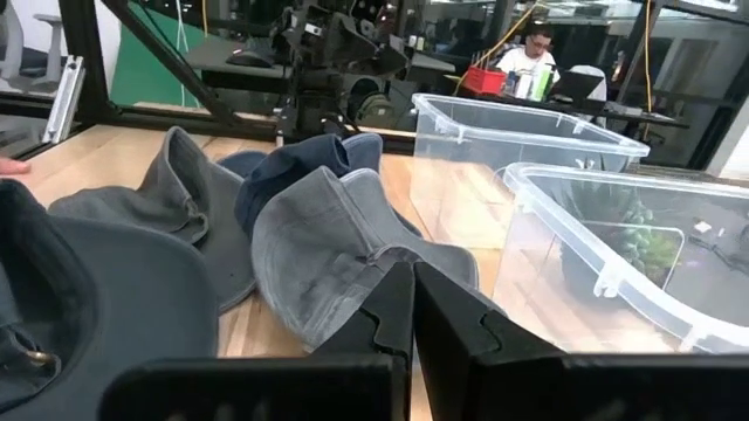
(1) With respect to the TCP, which is closer, the fabric at (x=276, y=170) or the grey hat at (x=331, y=240)?
A) the fabric
B) the grey hat
Solution: B
